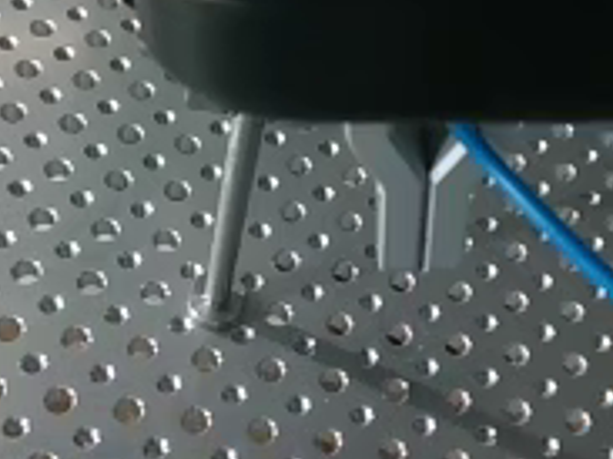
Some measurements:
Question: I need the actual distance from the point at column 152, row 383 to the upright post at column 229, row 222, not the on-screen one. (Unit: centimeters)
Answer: It comes to 6.3cm.

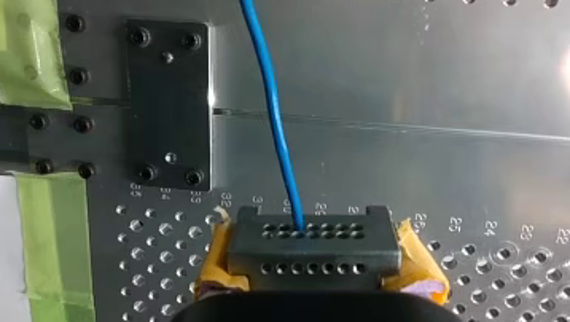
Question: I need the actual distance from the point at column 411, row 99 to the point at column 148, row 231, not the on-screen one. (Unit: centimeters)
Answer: It comes to 18.7cm.

